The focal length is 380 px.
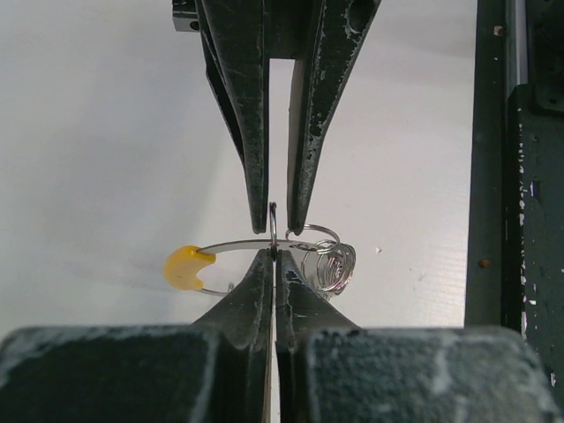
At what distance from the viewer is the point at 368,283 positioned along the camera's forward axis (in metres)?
0.298

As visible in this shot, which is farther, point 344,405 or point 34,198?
point 34,198

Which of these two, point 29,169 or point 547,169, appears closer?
point 547,169

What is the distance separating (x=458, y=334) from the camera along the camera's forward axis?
0.033 metres

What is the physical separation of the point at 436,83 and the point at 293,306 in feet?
1.177

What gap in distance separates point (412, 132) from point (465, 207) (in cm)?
8.5

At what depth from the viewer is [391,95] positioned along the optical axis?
37.4 cm

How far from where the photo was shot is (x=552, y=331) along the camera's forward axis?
27.5 centimetres

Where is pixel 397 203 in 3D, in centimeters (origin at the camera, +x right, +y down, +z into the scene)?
(9.8, -0.7, 32.5)

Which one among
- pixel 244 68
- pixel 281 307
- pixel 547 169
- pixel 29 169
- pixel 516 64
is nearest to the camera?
pixel 281 307

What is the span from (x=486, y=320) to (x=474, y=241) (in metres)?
0.064

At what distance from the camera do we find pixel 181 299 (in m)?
0.298

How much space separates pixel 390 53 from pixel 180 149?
0.779ft

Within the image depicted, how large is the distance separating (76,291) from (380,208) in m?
0.260

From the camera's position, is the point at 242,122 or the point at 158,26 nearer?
the point at 242,122

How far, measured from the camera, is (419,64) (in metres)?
0.389

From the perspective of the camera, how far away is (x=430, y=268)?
0.301m

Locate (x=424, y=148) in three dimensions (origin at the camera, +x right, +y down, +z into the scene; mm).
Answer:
(129, -57, 347)

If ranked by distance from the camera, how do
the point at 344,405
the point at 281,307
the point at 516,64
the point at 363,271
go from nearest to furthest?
the point at 344,405 < the point at 281,307 < the point at 363,271 < the point at 516,64

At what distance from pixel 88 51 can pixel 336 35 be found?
404 mm

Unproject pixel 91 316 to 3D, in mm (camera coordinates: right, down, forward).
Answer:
(-150, 83, 296)

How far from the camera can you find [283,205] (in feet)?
1.068

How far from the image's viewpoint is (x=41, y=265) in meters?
0.316
